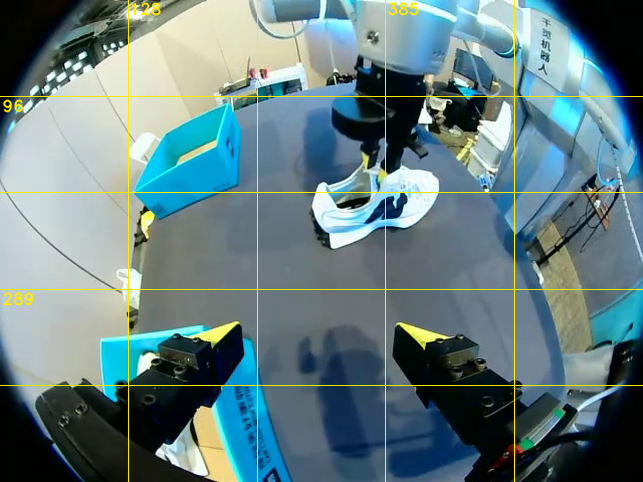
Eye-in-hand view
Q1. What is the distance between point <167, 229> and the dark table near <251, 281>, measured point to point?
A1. 0.357 metres

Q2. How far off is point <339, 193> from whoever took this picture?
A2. 0.386 metres

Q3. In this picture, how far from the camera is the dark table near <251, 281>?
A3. 0.395 metres

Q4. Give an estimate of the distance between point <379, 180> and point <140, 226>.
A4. 2.319 metres

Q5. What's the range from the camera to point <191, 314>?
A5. 0.371 metres

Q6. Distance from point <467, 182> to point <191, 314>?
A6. 0.748 metres

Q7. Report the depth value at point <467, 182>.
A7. 0.456 metres

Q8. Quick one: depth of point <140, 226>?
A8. 1.595 metres

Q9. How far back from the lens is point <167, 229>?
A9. 0.508 metres

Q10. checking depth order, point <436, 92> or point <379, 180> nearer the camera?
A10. point <379, 180>

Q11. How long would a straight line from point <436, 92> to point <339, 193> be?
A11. 2.037 metres

